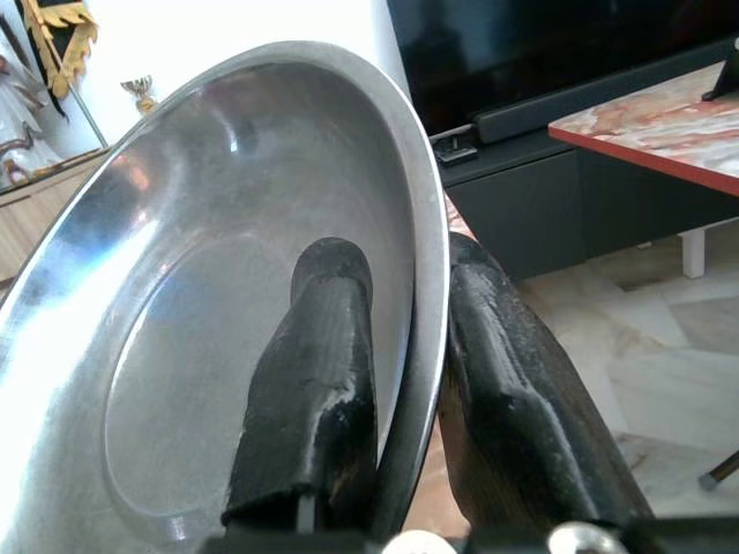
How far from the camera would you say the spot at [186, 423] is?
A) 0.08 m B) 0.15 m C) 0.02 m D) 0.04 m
B) 0.15 m

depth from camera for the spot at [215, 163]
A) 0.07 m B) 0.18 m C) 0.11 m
B) 0.18 m

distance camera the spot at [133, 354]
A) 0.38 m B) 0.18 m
B) 0.18 m

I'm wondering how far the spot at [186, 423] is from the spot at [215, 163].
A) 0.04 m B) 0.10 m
B) 0.10 m

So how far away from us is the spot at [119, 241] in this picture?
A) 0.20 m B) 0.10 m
A) 0.20 m

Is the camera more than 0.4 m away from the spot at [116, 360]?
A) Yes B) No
B) No

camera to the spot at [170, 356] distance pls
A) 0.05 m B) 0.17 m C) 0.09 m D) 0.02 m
B) 0.17 m

